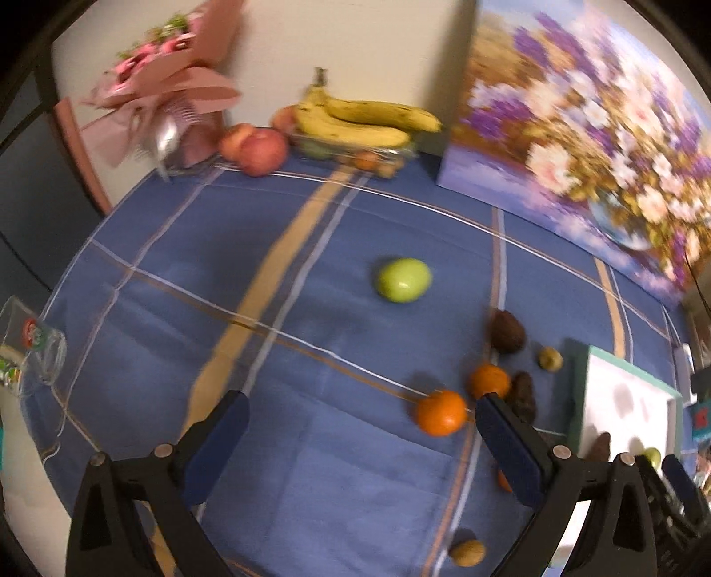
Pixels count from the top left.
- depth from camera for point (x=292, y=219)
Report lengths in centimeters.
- roughly 30.3 cm
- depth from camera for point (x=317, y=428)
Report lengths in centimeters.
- roughly 19.9 cm
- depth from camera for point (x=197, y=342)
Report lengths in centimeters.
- roughly 22.5 cm
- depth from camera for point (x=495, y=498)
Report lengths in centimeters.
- roughly 17.2 cm
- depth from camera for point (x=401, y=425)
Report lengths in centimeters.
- roughly 20.4 cm
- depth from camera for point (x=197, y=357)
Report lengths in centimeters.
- roughly 21.8 cm
